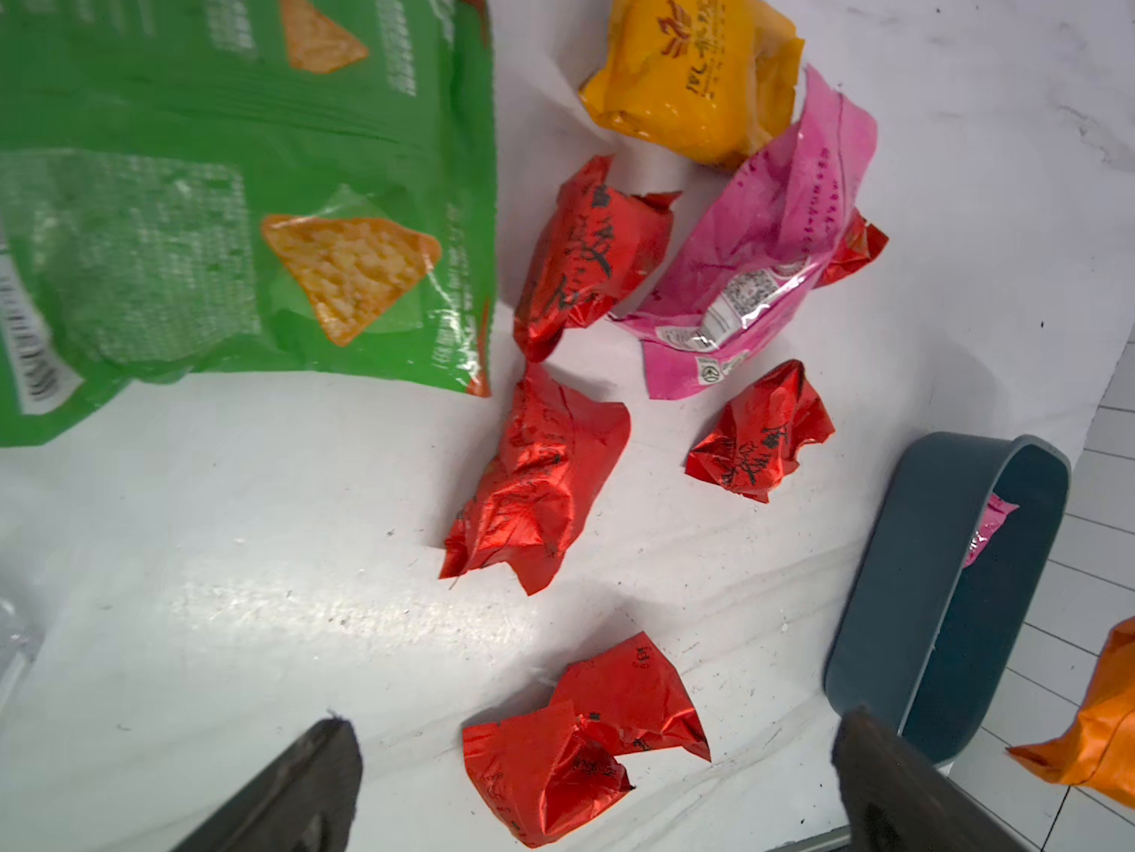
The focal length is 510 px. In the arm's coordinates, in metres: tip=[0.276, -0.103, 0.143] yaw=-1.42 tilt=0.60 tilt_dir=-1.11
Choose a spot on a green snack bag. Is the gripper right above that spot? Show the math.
Green snack bag: at (209, 212)
Where the gripper would land: (393, 498)
Error right in the image ~ -0.042 m
Error up in the image ~ 0.089 m
Image right, in the arm's axes = (cos(yaw), sin(yaw)) = (cos(-1.42), sin(-1.42)) = (0.150, -0.989)
Image up, in the arm's axes = (-sin(yaw), cos(yaw)) = (0.989, 0.150)
Move = error right * image right + error up * image up = -0.042 * (0.150, -0.989) + 0.089 * (0.989, 0.150) = (0.082, 0.055) m
Target = tip + move = (0.276, -0.103) + (0.082, 0.055) = (0.358, -0.048) m
Distance to move = sqrt(0.082**2 + 0.055**2) = 0.099 m
Lined up (within 0.02 m)? 0.099 >= 0.02, so no
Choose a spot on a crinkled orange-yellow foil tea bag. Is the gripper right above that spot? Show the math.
Crinkled orange-yellow foil tea bag: at (694, 82)
Where the gripper would land: (393, 498)
Error right in the image ~ 0.110 m
Error up in the image ~ 0.138 m
Image right, in the arm's axes = (cos(yaw), sin(yaw)) = (cos(-1.42), sin(-1.42)) = (0.150, -0.989)
Image up, in the arm's axes = (-sin(yaw), cos(yaw)) = (0.989, 0.150)
Move = error right * image right + error up * image up = 0.110 * (0.150, -0.989) + 0.138 * (0.989, 0.150) = (0.153, -0.088) m
Target = tip + move = (0.276, -0.103) + (0.153, -0.088) = (0.429, -0.191) m
Distance to move = sqrt(0.153**2 + (-0.088)**2) = 0.177 m
Lined up (within 0.02 m)? 0.177 >= 0.02, so no
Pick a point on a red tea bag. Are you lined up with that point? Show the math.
Red tea bag: at (776, 417)
Where the gripper would land: (393, 498)
Error right in the image ~ 0.165 m
Error up in the image ~ 0.016 m
Image right, in the arm's axes = (cos(yaw), sin(yaw)) = (cos(-1.42), sin(-1.42)) = (0.150, -0.989)
Image up, in the arm's axes = (-sin(yaw), cos(yaw)) = (0.989, 0.150)
Move = error right * image right + error up * image up = 0.165 * (0.150, -0.989) + 0.016 * (0.989, 0.150) = (0.041, -0.161) m
Target = tip + move = (0.276, -0.103) + (0.041, -0.161) = (0.317, -0.264) m
Distance to move = sqrt(0.041**2 + (-0.161)**2) = 0.166 m
Lined up (within 0.02 m)? 0.166 >= 0.02, so no
